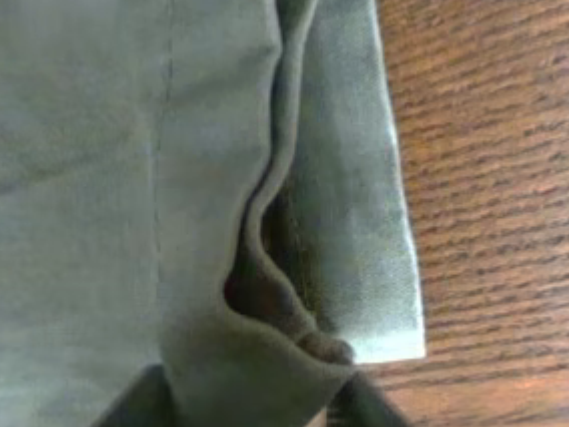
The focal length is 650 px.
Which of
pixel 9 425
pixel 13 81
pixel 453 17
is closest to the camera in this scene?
pixel 453 17

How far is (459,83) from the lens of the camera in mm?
95

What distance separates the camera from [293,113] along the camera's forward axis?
10.2 centimetres

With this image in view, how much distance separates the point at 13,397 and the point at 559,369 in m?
0.109

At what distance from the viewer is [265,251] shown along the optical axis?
0.111m

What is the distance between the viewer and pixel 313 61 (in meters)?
0.099

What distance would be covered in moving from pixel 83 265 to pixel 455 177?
71 millimetres

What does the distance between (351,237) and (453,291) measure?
1.8 centimetres

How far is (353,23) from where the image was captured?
9.5 centimetres

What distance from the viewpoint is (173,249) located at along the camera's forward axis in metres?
0.116

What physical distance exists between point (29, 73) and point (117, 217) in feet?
0.101

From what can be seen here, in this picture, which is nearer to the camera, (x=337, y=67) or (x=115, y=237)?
(x=337, y=67)

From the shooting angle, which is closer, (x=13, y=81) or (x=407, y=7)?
(x=407, y=7)

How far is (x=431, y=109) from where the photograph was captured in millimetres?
98

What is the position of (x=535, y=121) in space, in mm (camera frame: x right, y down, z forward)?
(36, -13, 95)

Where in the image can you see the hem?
[267,353]

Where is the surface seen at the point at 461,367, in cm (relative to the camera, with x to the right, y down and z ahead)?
(2.9, 2.5, 11.2)

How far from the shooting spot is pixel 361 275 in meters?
0.109
